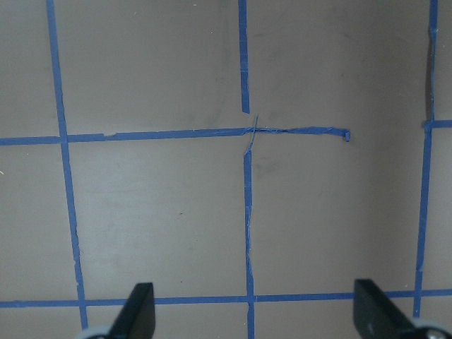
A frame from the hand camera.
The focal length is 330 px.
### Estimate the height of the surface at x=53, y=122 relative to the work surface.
0.0 inches

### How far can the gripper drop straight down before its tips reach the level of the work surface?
11.2 inches

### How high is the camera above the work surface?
17.1 inches

